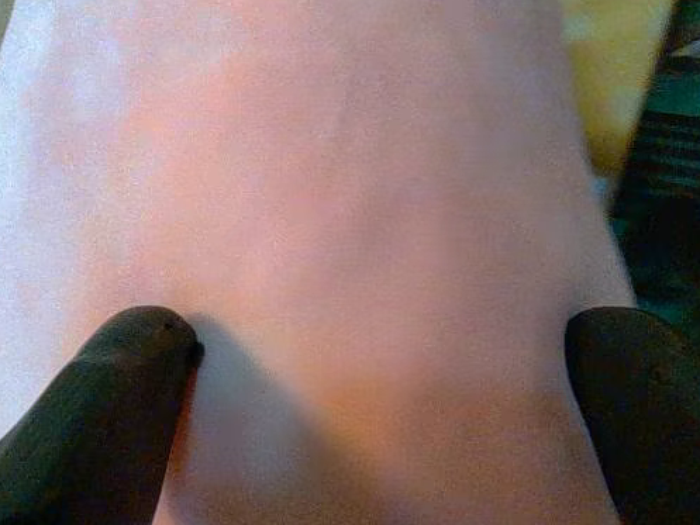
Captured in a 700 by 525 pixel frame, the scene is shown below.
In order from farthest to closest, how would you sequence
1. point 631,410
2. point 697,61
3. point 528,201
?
point 697,61, point 528,201, point 631,410

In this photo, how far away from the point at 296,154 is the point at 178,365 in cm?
4.0

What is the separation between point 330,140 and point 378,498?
0.057 m

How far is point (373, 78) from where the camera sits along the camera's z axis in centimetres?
10.0

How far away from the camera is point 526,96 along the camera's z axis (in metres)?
0.108

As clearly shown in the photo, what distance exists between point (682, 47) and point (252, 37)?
0.122m

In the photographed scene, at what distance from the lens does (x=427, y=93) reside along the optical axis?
3.95 inches

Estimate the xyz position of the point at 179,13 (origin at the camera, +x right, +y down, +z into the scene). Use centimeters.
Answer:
(-3.3, -4.8, 11.1)

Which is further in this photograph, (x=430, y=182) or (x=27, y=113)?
(x=27, y=113)

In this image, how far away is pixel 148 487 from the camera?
0.076 m

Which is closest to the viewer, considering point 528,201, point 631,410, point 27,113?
point 631,410

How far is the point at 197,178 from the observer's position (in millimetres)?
102

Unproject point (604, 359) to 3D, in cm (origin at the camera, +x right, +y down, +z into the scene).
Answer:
(3.8, 1.5, 8.6)

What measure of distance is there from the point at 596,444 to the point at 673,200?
0.295ft

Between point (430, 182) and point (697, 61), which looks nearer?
point (430, 182)

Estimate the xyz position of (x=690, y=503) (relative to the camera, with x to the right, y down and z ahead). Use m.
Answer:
(0.041, 0.029, 0.069)

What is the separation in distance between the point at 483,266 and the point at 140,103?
0.232 ft

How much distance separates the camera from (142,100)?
0.109 meters

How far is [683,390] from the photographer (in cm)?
7.2

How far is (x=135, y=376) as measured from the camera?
75 mm

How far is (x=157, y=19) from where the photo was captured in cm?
11.3

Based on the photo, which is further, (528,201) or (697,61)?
(697,61)
